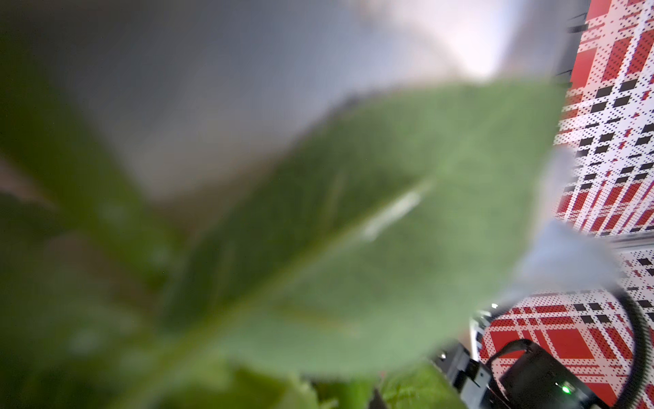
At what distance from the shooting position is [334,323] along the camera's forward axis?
0.067 meters

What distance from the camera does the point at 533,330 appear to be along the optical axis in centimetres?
67.4

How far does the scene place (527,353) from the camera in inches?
10.30

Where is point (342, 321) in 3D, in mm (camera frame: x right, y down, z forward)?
(4, 33, 69)

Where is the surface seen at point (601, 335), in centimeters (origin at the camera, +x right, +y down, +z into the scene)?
(73.3, 33.8, 62.0)

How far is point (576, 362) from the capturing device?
603mm

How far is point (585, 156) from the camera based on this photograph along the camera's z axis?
53.9cm

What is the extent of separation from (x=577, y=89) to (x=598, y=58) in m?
0.051

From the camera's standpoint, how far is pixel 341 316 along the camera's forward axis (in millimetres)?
68

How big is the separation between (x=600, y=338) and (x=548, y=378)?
654 millimetres

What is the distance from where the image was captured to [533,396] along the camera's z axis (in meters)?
0.234

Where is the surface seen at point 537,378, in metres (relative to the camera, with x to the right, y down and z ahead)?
(0.216, 0.172, 0.239)

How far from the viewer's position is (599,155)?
0.535 m

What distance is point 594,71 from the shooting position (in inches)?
16.77
